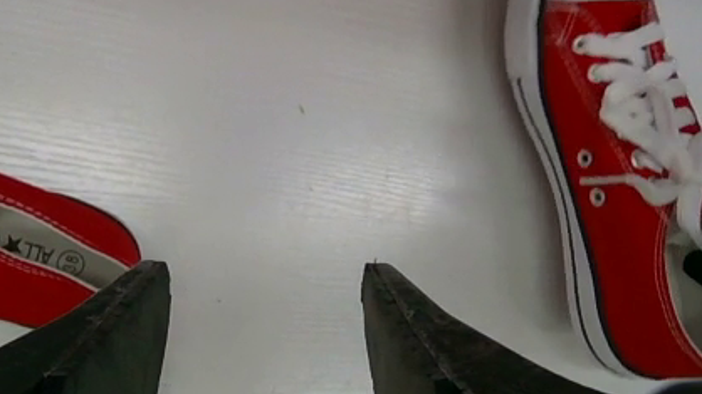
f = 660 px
How far should I advance the hand so its fingertips are level with the sneaker at (642, 191)? Answer in a sentence. -> That'd be 120 millimetres.
Left or right of the gripper: the sneaker at (642, 191)? Answer in a sentence. -> That's right.
